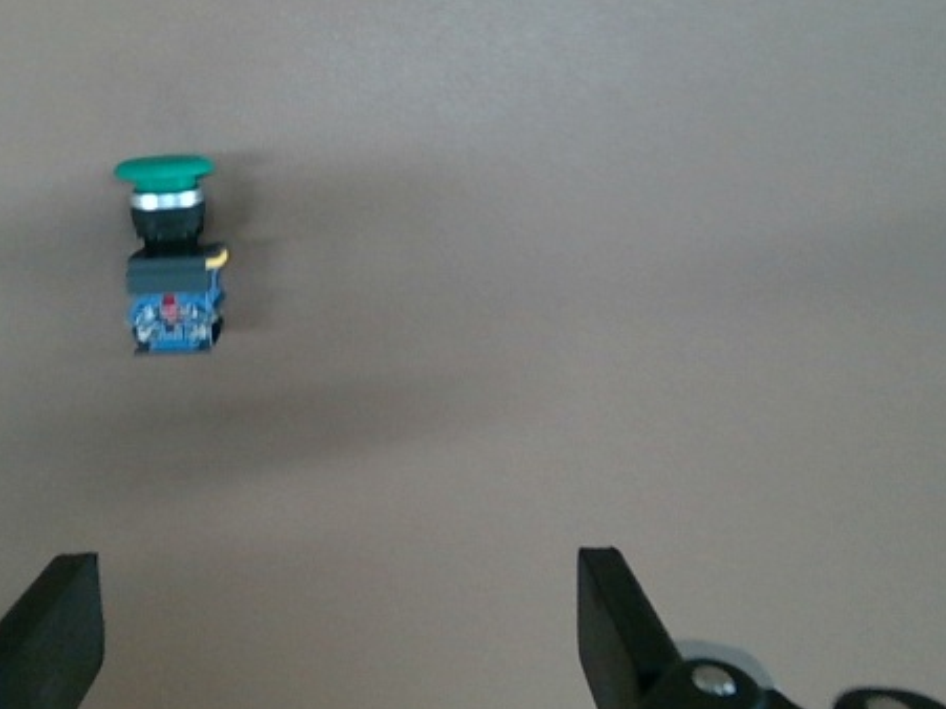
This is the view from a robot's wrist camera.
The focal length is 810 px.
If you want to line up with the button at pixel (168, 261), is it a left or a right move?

Left, I think.

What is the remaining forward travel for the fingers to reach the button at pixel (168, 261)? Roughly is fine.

Around 17 cm to go.

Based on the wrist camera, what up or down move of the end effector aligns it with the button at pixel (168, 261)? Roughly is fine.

You need 4 cm up.

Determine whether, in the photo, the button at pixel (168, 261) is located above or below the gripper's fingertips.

In the photo, the button at pixel (168, 261) is above the gripper's fingertips.

